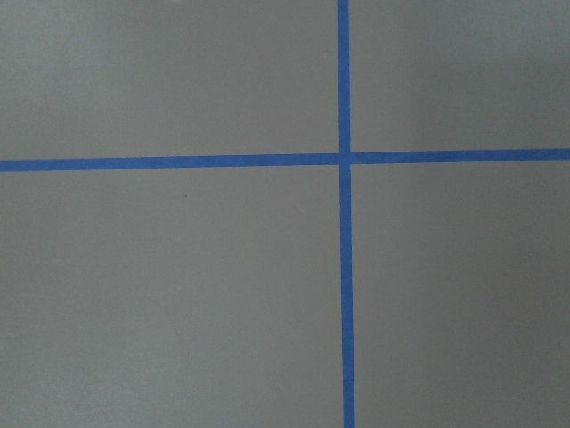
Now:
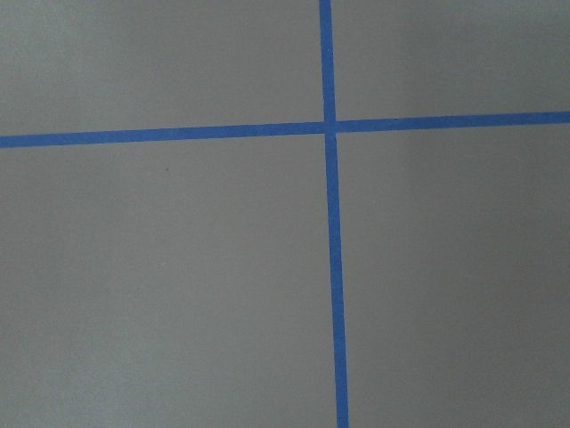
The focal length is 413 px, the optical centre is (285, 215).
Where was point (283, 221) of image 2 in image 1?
[297, 247]
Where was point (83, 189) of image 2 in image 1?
[105, 212]
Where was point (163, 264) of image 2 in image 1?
[180, 286]
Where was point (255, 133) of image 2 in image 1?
[272, 162]
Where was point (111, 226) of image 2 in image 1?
[131, 249]
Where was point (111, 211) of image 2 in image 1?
[132, 234]
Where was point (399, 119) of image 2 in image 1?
[411, 152]
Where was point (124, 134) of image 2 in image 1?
[146, 160]
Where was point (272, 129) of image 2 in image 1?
[288, 159]
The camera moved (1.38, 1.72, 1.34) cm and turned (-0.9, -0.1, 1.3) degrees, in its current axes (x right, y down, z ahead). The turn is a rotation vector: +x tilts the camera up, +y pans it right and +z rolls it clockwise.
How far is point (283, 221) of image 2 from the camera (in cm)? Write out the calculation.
Match in image 1: (297, 247)
Lens distortion: small
Without the rotation = (297, 247) rotated by (0.9, 0.1, -1.3) degrees = (298, 240)
Disparity in y = 240 - 221 = 19 px
Pixels from centre = 240 - 215 = 25 px
Depth = (focal length · move down - pixels from centre · move ahead) / disparity = (413 · 1.72 - 25 · 1.34) / 19 = (710.36 - 33.5) / 19 = 676.86 / 19 = 35.6 cm
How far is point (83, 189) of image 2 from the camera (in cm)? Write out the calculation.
Match in image 1: (105, 212)
Lens distortion: small
Without the rotation = (105, 212) rotated by (0.9, 0.1, -1.3) degrees = (106, 210)
Disparity in x = 106 - 83 = 23 px
Pixels from centre = 106 - 285 = -179 px
Depth = (focal length · move right - pixels from centre · move ahead) / disparity = (413 · 1.38 - (-179) · 1.34) / 23 = (569.94 - (-239.86)) / 23 = 809.8 / 23 = 35.2 cm
